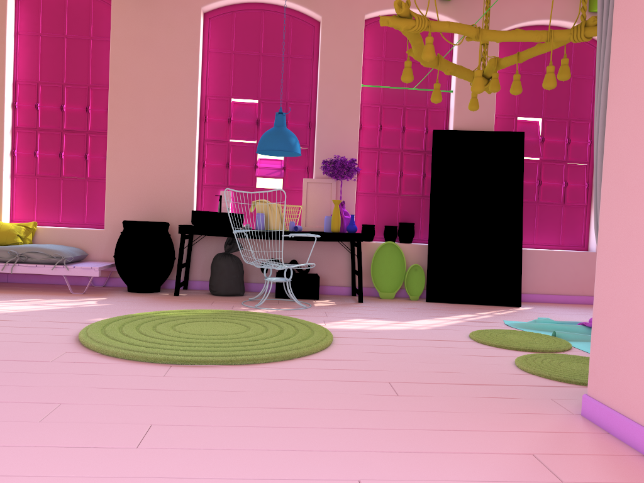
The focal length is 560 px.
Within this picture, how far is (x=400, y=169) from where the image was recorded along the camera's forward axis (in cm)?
742

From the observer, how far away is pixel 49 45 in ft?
23.1

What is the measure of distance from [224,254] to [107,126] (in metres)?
2.32

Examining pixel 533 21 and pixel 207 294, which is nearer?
pixel 207 294

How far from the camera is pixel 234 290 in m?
6.58

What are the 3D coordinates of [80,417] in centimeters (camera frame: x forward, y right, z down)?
(246, -107, 75)

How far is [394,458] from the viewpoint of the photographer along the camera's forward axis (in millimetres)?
2184

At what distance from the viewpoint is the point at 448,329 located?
16.7ft

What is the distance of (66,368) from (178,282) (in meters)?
3.18

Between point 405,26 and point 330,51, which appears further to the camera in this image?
point 330,51

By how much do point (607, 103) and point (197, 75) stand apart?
5353mm

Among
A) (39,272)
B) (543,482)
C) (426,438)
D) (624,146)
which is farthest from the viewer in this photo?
(39,272)

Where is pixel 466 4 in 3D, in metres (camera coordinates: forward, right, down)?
(7.18, 1.87, -3.13)

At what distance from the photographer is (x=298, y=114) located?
7299 millimetres

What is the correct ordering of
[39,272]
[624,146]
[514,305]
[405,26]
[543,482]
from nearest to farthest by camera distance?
[543,482] → [624,146] → [405,26] → [39,272] → [514,305]

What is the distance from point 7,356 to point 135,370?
2.81 ft

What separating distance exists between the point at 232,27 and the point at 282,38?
65 cm

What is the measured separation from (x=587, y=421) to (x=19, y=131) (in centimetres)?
708

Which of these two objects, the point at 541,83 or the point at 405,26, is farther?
the point at 541,83

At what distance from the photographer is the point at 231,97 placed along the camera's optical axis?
722 cm

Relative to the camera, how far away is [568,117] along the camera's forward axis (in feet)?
24.9

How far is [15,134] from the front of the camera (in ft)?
23.1

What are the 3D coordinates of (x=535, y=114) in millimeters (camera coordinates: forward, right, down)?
(7547, 2889, -1810)
